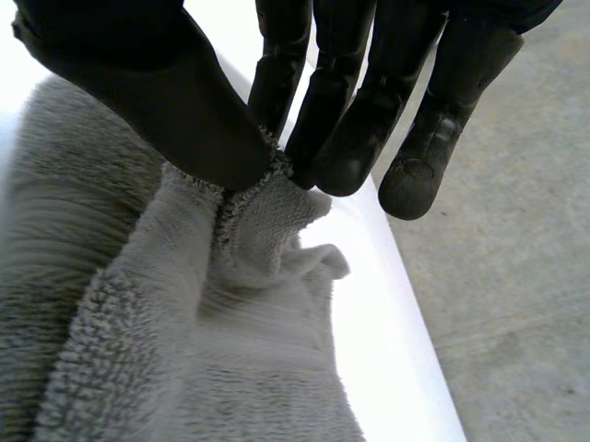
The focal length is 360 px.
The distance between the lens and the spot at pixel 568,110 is 59.4cm.
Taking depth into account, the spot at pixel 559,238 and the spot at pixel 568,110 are 22.1cm apart.
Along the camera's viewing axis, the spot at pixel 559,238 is 54.5cm out.
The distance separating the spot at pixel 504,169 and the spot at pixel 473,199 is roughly 7.1cm.
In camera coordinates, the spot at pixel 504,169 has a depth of 62.2cm.
